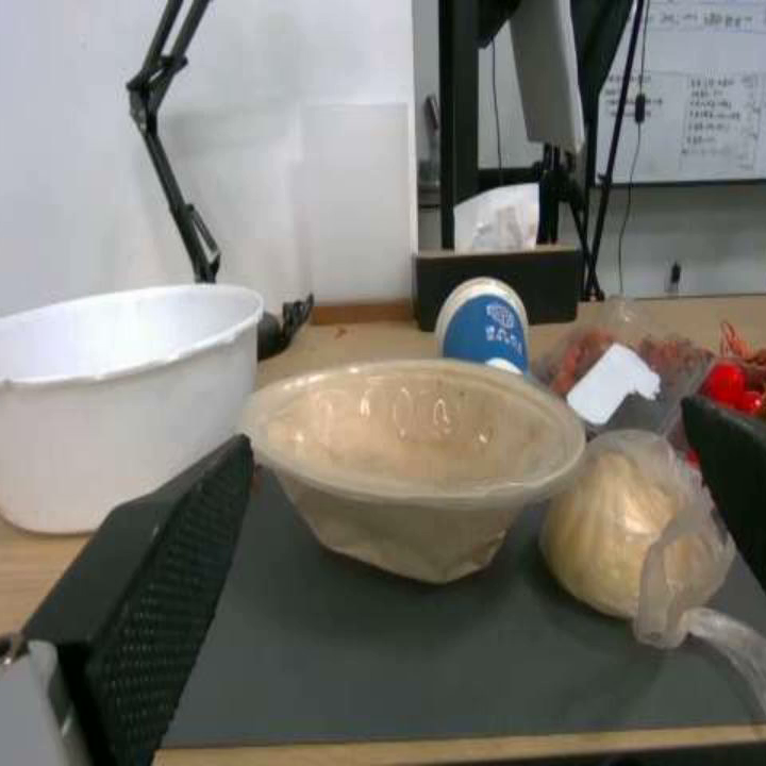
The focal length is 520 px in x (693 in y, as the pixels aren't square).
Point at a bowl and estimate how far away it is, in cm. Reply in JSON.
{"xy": [411, 459], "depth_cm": 34.5}
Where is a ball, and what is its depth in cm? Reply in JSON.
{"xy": [612, 532], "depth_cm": 25.1}
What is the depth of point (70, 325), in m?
0.462
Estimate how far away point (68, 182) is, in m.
0.756
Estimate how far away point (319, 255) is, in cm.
74.1
